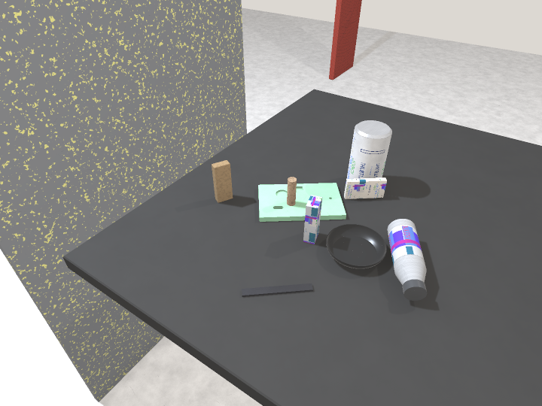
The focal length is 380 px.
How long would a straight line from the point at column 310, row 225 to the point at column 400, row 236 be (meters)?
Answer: 0.137m
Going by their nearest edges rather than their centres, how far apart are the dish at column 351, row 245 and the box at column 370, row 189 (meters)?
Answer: 0.090m
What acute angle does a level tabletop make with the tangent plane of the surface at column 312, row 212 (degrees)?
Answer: 90 deg
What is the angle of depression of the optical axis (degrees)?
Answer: 39 deg
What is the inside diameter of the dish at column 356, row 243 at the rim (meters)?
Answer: 0.091m
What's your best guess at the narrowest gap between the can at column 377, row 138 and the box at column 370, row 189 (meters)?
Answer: 0.007m
